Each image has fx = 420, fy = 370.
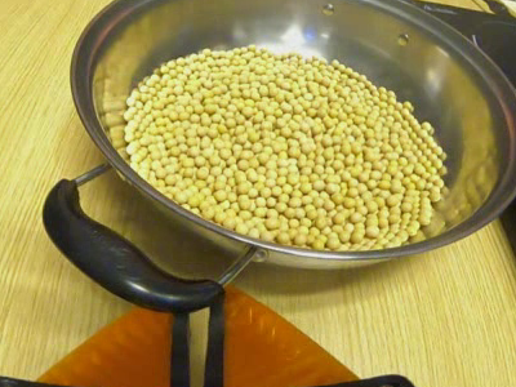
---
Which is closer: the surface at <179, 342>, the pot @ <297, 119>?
The surface at <179, 342>

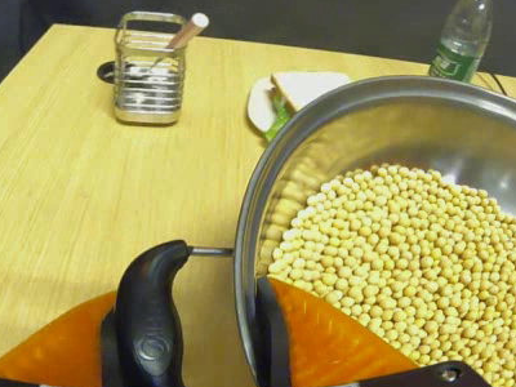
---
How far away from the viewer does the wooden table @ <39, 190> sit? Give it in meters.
0.316m

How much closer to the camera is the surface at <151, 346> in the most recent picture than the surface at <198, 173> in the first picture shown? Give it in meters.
0.123m

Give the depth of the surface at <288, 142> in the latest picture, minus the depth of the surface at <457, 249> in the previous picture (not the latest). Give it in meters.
-0.035m

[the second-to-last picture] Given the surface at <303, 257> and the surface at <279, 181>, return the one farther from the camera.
The surface at <279, 181>

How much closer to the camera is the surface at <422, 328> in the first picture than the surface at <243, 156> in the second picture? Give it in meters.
0.211m

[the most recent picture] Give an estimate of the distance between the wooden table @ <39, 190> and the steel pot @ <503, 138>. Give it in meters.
0.383m

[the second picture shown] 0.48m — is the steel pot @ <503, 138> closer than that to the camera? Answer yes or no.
Yes

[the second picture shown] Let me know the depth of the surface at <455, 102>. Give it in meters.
0.269m

